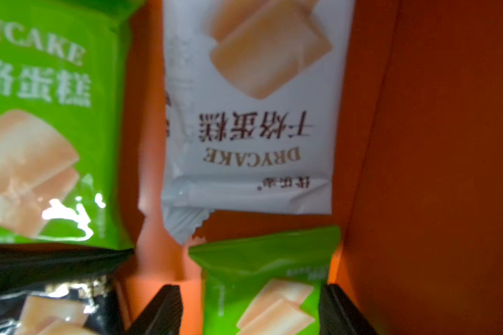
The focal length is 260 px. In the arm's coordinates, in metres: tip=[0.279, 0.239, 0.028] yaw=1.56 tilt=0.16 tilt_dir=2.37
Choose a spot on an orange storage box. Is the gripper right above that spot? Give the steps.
Orange storage box: at (474, 146)
Where the gripper would land: (253, 305)
Error right in the picture ≈ 0.043 m
Error up in the picture ≈ 0.062 m
Picture right, in the arm's axes = (cos(yaw), sin(yaw)) = (cos(1.56), sin(1.56)) = (0.011, 1.000)
Picture up, in the arm's axes = (-sin(yaw), cos(yaw)) = (-1.000, 0.011)
Move = error right × picture right + error up × picture up = 0.043 × (0.011, 1.000) + 0.062 × (-1.000, 0.011) = (-0.062, 0.044) m
New position = tip + move = (0.279, 0.239) + (-0.062, 0.044) = (0.217, 0.283) m
Length of the move = √((-0.062)² + 0.044²) = 0.076 m
Lined up (within 0.02 m)? 0.076 ≥ 0.02, so no
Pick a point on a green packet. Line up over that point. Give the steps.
Green packet: at (8, 29)
Where the gripper would land: (253, 305)
Error right in the picture ≈ -0.058 m
Error up in the picture ≈ 0.084 m
Picture right, in the arm's axes = (cos(yaw), sin(yaw)) = (cos(1.56), sin(1.56)) = (0.011, 1.000)
Picture up, in the arm's axes = (-sin(yaw), cos(yaw)) = (-1.000, 0.011)
Move = error right × picture right + error up × picture up = -0.058 × (0.011, 1.000) + 0.084 × (-1.000, 0.011) = (-0.085, -0.057) m
New position = tip + move = (0.279, 0.239) + (-0.085, -0.057) = (0.194, 0.182) m
Length of the move = √((-0.085)² + (-0.057)²) = 0.102 m
Lined up to begin with (within 0.02 m)? 0.102 ≥ 0.02, so no
